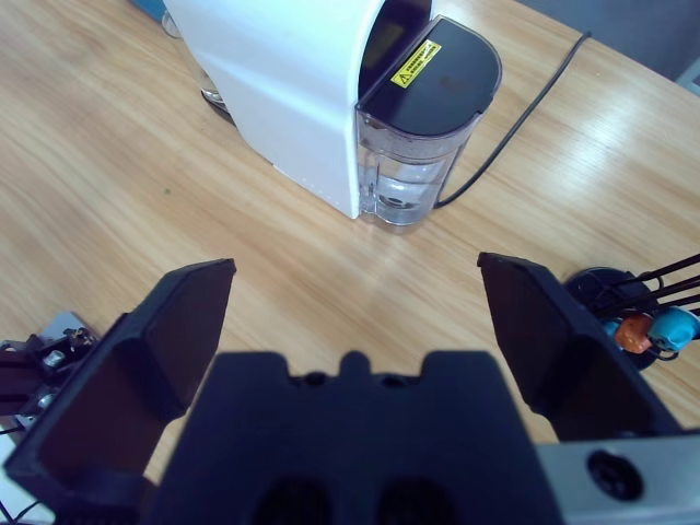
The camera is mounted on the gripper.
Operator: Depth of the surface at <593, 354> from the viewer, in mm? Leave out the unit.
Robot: 70
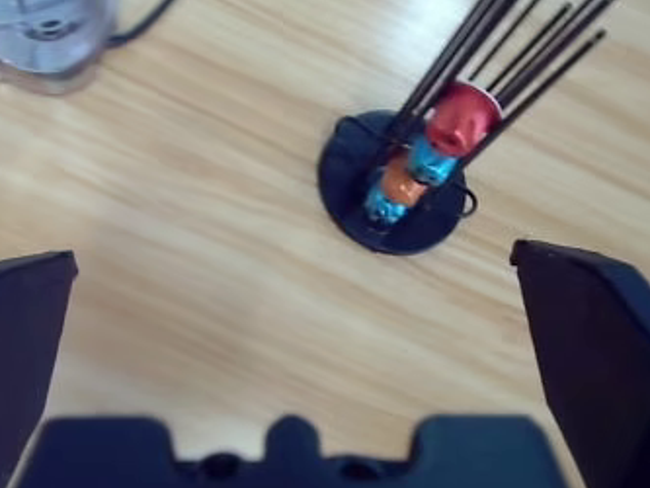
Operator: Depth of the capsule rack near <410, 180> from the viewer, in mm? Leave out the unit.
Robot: 342
